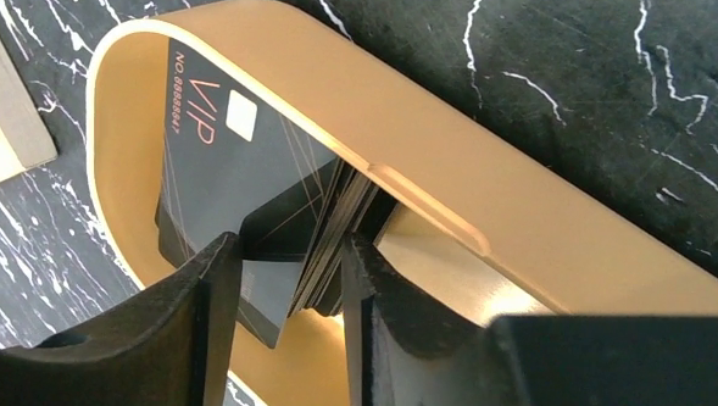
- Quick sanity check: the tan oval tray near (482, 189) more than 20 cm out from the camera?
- No
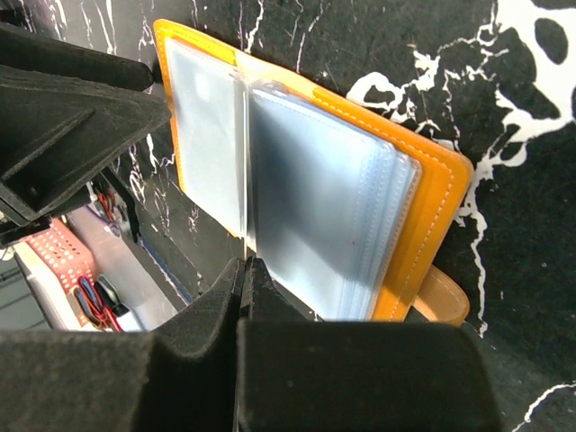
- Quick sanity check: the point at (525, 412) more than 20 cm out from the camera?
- No
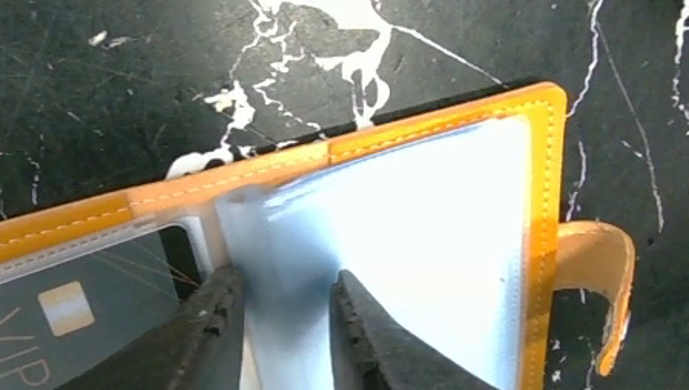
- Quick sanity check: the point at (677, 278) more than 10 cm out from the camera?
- Yes
